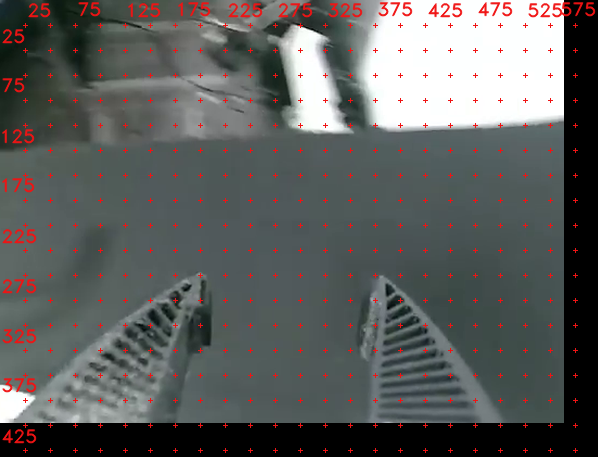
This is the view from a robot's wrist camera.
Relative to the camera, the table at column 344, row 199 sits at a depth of 317 millimetres.
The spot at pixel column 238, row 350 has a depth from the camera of 268 millimetres.
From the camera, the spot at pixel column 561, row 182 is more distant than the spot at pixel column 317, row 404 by 74 millimetres.
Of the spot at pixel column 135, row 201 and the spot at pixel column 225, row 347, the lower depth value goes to the spot at pixel column 225, row 347.
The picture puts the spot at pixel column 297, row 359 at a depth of 267 millimetres.
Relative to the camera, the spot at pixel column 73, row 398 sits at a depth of 84 millimetres.
